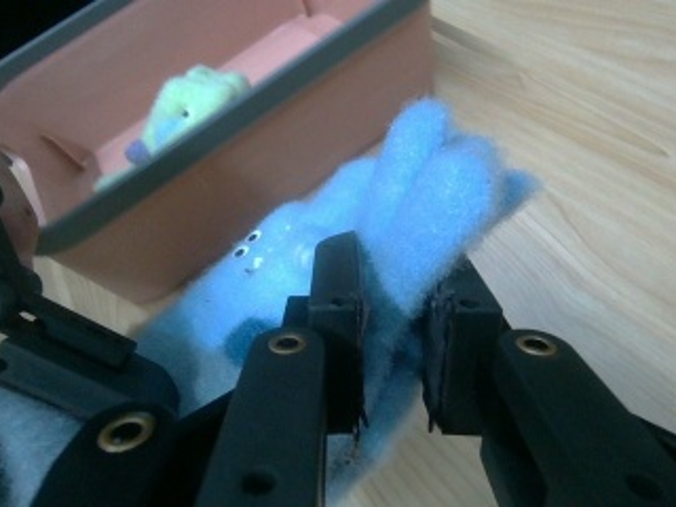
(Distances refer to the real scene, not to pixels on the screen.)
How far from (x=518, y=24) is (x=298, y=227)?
294 mm

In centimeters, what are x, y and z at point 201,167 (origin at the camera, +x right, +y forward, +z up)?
(-6.8, 22.8, 4.3)

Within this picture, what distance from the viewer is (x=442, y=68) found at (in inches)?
12.55

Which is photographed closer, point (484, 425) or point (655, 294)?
point (484, 425)

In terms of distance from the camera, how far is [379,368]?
0.284ft

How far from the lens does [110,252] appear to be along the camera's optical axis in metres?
0.23

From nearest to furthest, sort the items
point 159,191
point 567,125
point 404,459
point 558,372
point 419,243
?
point 558,372 → point 419,243 → point 404,459 → point 159,191 → point 567,125

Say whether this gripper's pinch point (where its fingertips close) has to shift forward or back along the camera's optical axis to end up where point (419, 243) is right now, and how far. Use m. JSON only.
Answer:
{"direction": "back", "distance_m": 0.026}

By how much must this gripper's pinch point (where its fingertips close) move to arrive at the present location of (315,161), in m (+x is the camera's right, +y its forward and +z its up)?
(-0.022, 0.162, 0.061)

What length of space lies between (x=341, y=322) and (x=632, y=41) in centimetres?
31.5

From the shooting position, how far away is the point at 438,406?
8.1 cm

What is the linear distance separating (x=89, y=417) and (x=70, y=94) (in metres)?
0.32

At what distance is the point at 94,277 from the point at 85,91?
174mm

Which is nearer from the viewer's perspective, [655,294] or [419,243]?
[419,243]

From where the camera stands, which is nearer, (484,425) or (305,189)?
(484,425)

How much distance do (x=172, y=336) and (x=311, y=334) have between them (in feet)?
0.15

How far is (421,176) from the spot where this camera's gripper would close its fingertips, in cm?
3.1

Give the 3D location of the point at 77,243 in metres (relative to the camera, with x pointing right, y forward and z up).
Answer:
(-0.123, 0.216, 0.004)

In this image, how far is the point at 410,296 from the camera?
3.40 inches

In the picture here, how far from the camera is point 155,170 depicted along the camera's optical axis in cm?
21.2

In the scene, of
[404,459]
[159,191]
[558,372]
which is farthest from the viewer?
[159,191]

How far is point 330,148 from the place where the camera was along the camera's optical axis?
274 millimetres

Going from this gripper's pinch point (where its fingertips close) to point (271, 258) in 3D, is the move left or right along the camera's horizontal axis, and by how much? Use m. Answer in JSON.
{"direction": "left", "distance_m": 0.025}

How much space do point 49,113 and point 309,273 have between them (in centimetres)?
32.8

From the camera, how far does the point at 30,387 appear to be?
9.4 cm

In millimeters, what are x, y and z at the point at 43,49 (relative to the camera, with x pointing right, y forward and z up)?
(-202, 312, 140)

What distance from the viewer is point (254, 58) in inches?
14.88
